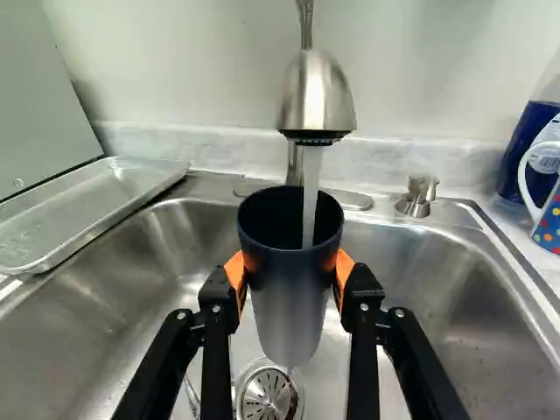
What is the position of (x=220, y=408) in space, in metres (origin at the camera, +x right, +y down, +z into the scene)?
(-0.026, 0.073, 0.079)

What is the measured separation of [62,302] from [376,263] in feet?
1.51

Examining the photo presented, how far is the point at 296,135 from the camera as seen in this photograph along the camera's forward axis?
0.12 m

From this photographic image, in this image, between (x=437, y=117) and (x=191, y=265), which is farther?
(x=191, y=265)

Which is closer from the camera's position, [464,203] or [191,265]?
[464,203]

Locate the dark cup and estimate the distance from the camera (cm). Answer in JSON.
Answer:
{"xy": [289, 301], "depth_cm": 13.0}

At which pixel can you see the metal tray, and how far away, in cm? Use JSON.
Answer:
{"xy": [128, 181], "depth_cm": 45.6}

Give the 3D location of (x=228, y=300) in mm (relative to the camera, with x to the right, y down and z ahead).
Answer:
(-36, 50, 126)

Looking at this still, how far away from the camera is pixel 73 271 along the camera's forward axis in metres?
0.27

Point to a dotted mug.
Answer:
[549,214]

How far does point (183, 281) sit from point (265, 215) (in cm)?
38.0

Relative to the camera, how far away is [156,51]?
0.40 m

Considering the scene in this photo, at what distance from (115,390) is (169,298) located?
0.15 m

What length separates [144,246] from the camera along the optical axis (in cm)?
37.2

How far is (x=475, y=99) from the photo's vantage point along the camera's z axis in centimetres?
34.0

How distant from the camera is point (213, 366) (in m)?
0.09

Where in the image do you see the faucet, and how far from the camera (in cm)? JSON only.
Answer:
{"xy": [318, 98], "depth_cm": 11.8}

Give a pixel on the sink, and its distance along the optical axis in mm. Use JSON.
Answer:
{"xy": [477, 301], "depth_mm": 271}

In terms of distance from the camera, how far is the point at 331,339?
382 mm

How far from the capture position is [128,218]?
0.34 meters

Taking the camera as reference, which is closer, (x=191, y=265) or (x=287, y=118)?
(x=287, y=118)

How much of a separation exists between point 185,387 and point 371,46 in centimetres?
62.3
